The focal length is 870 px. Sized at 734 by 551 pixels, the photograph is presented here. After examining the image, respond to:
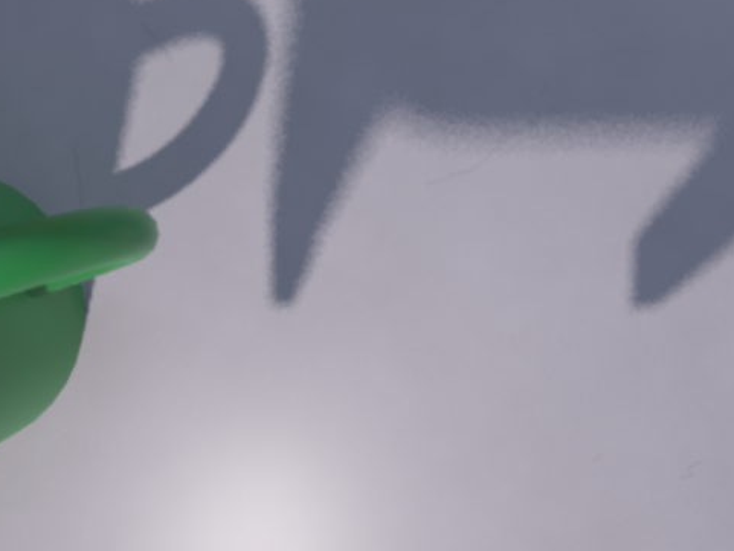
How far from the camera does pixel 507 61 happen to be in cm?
19.9

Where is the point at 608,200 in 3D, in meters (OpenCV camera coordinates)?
(0.056, -0.017, 0.200)

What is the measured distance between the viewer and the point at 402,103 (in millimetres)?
201

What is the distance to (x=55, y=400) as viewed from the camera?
21.3 centimetres

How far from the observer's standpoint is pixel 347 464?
21.0 cm

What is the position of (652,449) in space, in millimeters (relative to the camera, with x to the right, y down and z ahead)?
(67, 41, 205)

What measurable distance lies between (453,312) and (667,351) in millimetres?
51

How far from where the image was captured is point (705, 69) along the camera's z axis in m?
0.196

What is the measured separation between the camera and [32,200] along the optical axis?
0.208 meters

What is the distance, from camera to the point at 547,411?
0.675ft

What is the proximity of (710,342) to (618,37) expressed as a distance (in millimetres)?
74

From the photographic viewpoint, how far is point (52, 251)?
12.7 cm

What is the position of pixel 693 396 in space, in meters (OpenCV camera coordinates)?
(0.076, 0.028, 0.203)

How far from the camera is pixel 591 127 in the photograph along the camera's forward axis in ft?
0.653
